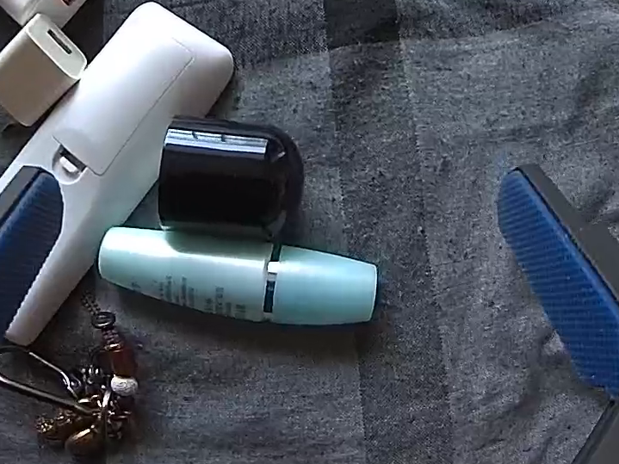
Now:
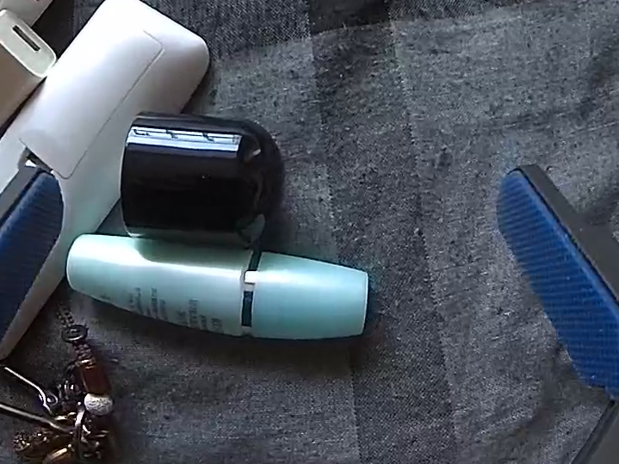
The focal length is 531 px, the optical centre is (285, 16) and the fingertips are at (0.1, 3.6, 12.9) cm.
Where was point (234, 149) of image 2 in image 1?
[261, 152]
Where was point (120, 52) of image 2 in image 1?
[152, 59]
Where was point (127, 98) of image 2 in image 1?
[160, 102]
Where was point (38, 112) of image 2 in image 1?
[72, 112]
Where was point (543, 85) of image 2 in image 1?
[535, 102]
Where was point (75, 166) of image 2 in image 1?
[108, 164]
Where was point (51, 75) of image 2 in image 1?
[84, 77]
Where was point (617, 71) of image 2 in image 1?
[602, 93]
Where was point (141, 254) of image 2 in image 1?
[171, 245]
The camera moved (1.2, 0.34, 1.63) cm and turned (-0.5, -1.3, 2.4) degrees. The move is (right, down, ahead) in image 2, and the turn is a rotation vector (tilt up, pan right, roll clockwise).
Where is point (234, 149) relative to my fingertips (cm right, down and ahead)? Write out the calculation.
Match in image 1: (261, 152)
Lens distortion: small
With the camera's turn undone = (261, 152) rotated by (0.5, 1.3, -2.4) degrees = (279, 148)
Shift in x = 279 - 234 = 45 px
Pixels from centre = 279 - 285 = -6 px
Depth = (focal length · move right - pixels from centre · move ahead) / shift = (531 · 1.2 - (-6) · 1.63) / 45 = (637.2 - (-9.78)) / 45 = 646.98 / 45 = 14.4 cm
Right of the camera = (x - centre x) · depth / focal length = (234 - 285) · 14.4 / 531 = -1.4 cm
Down from the camera = (y - centre y) · depth / focal length = (149 - 16) · 14.4 / 531 = 3.6 cm
Offset = (right, down, depth) - fingertips = (-1.4, 3.6, 14.4) - (0.1, 3.6, 12.9) = (-1.5, 0.0, 1.5) cm
Between the fingers? maybe
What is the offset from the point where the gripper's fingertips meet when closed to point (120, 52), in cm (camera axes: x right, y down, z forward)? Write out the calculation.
Match in image 1: (152, 59)
Lens distortion: small
With the camera's turn undone = (152, 59) rotated by (0.5, 1.3, -2.4) degrees = (167, 59)
Shift in x = 167 - 120 = 47 px
Pixels from centre = 167 - 285 = -118 px
Depth = (focal length · move right - pixels from centre · move ahead) / shift = (531 · 1.2 - (-118) · 1.63) / 47 = (637.2 - (-192.34)) / 47 = 829.54 / 47 = 17.6 cm
Right of the camera ≈ -5.7 cm
Down from the camera ≈ 1.2 cm
Offset = (right, down, depth) - fingertips = (-5.7, 1.2, 17.6) - (0.1, 3.6, 12.9) = (-5.8, -2.4, 4.7) cm
Between the fingers? no
